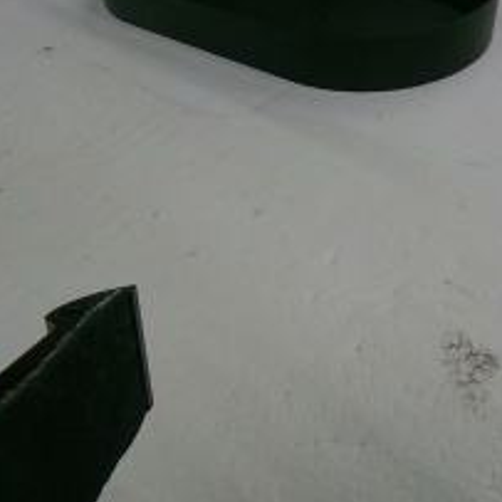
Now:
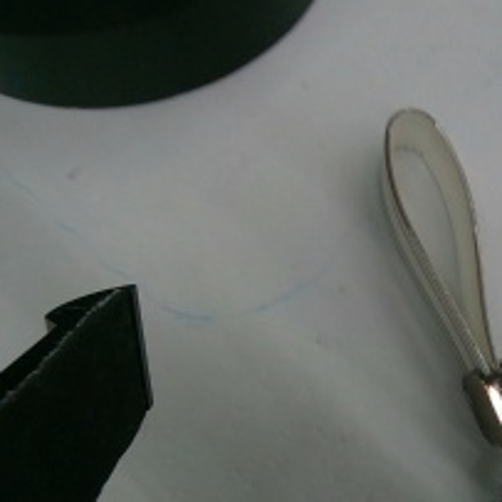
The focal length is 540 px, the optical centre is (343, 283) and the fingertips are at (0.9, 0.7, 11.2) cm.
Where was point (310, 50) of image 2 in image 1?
[498, 59]
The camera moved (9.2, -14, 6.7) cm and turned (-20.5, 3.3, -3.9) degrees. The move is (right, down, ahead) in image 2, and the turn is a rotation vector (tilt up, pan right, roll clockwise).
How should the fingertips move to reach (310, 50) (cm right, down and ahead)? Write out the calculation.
Match in image 1: (498, 59)
Lens distortion: small
Without the rotation = (498, 59) rotated by (20.5, -3.3, 3.9) degrees = (525, -199)
Parallax in y = -199 - 50 = -249 px
Pixels from centre = -199 - 283 = -482 px
Depth = (focal length * move down - pixels from centre * move ahead) / parallax = (540 * (-14) - (-482) * 6.7) / (-249) = (-7560 - (-3229.4)) / (-249) = -4330.6 / (-249) = 17.4 cm
Right of the camera = (x - centre x) * depth / focal length = (310 - 343) * 17.4 / 540 = -1.1 cm
Down from the camera = (y - centre y) * depth / focal length = (50 - 283) * 17.4 / 540 = -7.5 cm
From the fingertips = (right, down, depth) - fingertips = (-1.1, -7.5, 17.4) - (0.9, 0.7, 11.2) = (-2.0, -8.2, 6.2) cm
Is that point where the fingertips would close? no
